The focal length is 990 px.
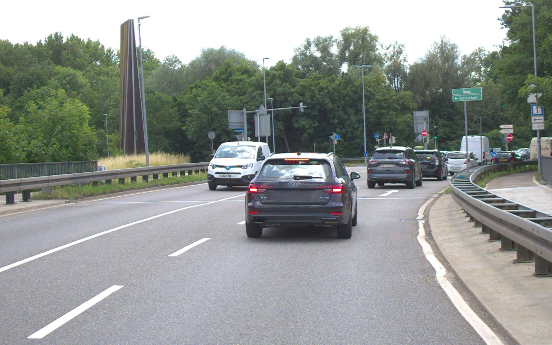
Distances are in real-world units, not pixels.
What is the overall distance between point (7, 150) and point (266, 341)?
30487 millimetres

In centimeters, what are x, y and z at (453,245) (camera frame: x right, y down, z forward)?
(267, 114, 1468)

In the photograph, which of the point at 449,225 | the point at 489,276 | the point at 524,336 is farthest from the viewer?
the point at 449,225

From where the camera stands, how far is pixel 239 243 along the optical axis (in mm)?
15924

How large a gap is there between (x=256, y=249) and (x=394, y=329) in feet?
21.7

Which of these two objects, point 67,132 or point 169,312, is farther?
point 67,132

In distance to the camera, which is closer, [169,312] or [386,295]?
[169,312]

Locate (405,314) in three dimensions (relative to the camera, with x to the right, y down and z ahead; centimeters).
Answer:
(122, 135, 916)

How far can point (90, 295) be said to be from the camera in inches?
400

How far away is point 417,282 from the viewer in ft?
37.3

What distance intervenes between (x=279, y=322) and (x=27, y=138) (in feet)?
98.7

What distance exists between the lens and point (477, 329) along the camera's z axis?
324 inches

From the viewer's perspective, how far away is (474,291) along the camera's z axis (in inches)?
407

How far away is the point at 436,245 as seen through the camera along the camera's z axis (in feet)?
50.0

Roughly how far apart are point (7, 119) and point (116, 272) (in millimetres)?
30496

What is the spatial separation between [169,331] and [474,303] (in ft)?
10.4

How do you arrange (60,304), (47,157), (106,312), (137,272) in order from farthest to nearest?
(47,157)
(137,272)
(60,304)
(106,312)

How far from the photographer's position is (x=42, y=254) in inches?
556

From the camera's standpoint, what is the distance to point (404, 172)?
124 feet

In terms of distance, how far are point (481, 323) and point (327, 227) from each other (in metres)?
7.61

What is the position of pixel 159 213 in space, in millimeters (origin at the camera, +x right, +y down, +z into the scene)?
(-2658, 1027, 22932)

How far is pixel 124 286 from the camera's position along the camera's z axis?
430 inches

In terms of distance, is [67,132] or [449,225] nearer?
[449,225]
